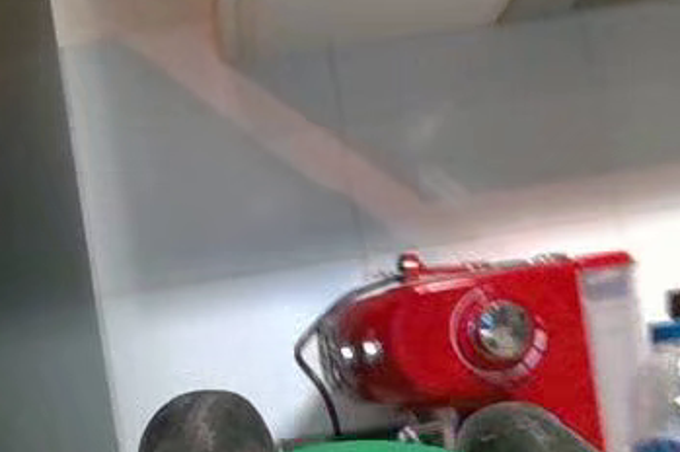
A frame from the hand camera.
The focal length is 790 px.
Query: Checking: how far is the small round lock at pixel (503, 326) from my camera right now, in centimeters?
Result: Somewhere near 63.0 centimeters.
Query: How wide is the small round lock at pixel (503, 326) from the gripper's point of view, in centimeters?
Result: Approximately 4.7 centimeters.
